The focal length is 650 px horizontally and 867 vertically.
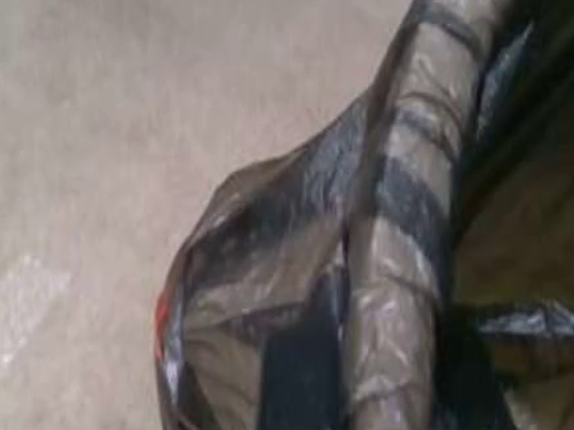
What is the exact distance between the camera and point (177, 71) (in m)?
0.644

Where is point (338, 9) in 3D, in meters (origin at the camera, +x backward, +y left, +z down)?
(-0.725, -0.058, -0.166)

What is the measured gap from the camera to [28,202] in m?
0.538

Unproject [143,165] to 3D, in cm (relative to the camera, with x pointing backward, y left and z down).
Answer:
(-57.2, 12.4, -3.1)

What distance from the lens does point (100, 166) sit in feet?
1.856

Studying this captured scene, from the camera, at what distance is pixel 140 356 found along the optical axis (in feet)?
1.540

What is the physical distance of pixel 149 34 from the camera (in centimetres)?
67.0

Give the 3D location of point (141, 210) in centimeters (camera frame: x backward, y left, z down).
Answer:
(-54.4, 11.9, -0.2)

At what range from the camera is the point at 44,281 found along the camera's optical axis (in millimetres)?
497

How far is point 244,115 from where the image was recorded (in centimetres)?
61.9

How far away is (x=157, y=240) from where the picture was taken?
1.731ft

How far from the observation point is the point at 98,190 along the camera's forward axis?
0.550 meters

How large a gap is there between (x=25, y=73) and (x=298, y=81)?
0.258 m

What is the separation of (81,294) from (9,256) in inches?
2.49
